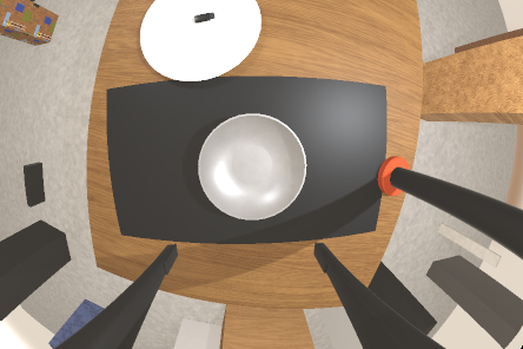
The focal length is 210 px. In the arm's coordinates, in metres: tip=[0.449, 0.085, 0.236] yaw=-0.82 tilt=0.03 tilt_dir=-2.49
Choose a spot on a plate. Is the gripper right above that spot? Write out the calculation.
Plate: at (204, 40)
Going straight down, the gripper lands at: (245, 157)
Gap right in the picture ≈ -0.078 m
Gap up in the picture ≈ 0.229 m
Picture right, in the arm's axes = (cos(yaw), sin(yaw)) = (cos(-0.82), sin(-0.82)) = (0.682, -0.731)
Picture up, in the arm's axes = (-sin(yaw), cos(yaw)) = (0.731, 0.682)
Move = gap right × picture right + gap up × picture up = -0.078 × (0.682, -0.731) + 0.229 × (0.731, 0.682) = (0.114, 0.213) m
Target = tip + move = (0.449, 0.085) + (0.114, 0.213) = (0.563, 0.298) m
Distance to move = √(0.114² + 0.213²) = 0.242 m
Lined up (within 0.02 m)? 0.242 ≥ 0.02, so no
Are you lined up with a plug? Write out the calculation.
Plug: at (204, 17)
Going straight down, the gripper lands at: (245, 157)
Gap right in the picture ≈ -0.078 m
Gap up in the picture ≈ 0.280 m
Picture right, in the arm's axes = (cos(yaw), sin(yaw)) = (cos(-0.82), sin(-0.82)) = (0.682, -0.731)
Picture up, in the arm's axes = (-sin(yaw), cos(yaw)) = (0.731, 0.682)
Move = gap right × picture right + gap up × picture up = -0.078 × (0.682, -0.731) + 0.280 × (0.731, 0.682) = (0.151, 0.248) m
Target = tip + move = (0.449, 0.085) + (0.151, 0.248) = (0.600, 0.333) m
Distance to move = √(0.151² + 0.248²) = 0.290 m
Lined up (within 0.02 m)? 0.290 ≥ 0.02, so no
